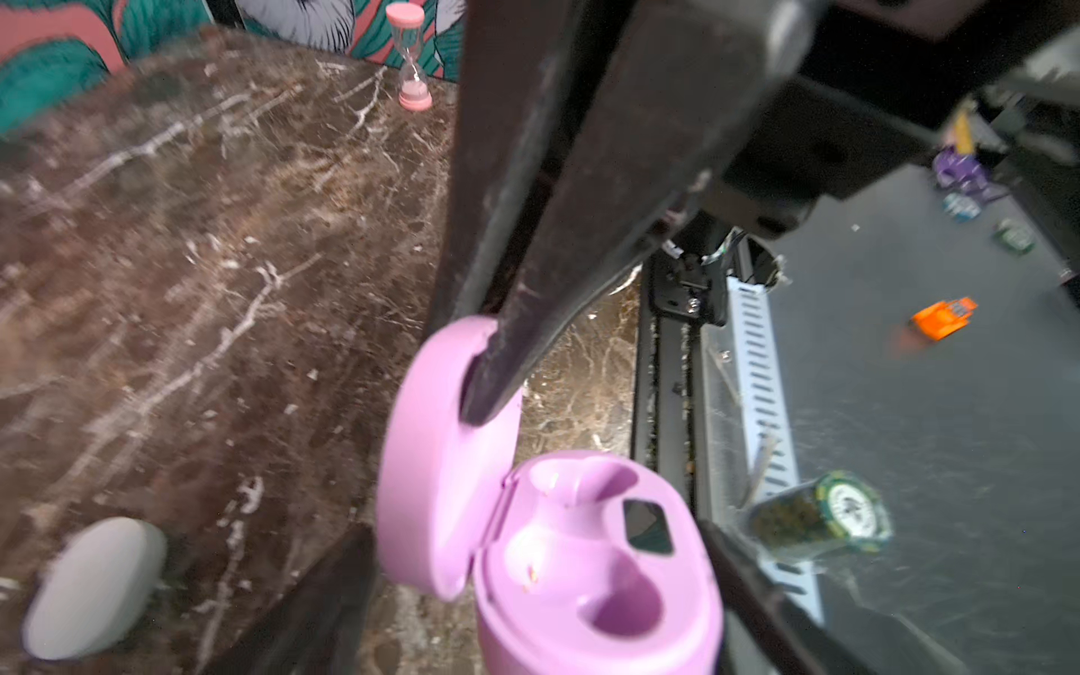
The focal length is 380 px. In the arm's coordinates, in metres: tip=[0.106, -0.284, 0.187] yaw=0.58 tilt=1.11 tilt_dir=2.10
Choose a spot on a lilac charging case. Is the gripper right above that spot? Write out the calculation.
Lilac charging case: at (583, 603)
Going straight down, the gripper lands at: (525, 544)
Offset right in the image ≈ 0.006 m
Offset up in the image ≈ -0.013 m
Image right, in the arm's axes = (cos(yaw), sin(yaw)) = (cos(0.58), sin(0.58)) = (0.836, 0.548)
Image up, in the arm's axes = (-sin(yaw), cos(yaw)) = (-0.548, 0.836)
Move = offset right × image right + offset up × image up = 0.006 × (0.836, 0.548) + (-0.013) × (-0.548, 0.836) = (0.012, -0.008) m
Goal = tip + move = (0.106, -0.284) + (0.012, -0.008) = (0.118, -0.292) m
Distance to move = √(0.012² + (-0.008)²) = 0.014 m
Lined up (within 0.02 m)? 0.014 < 0.02, so yes
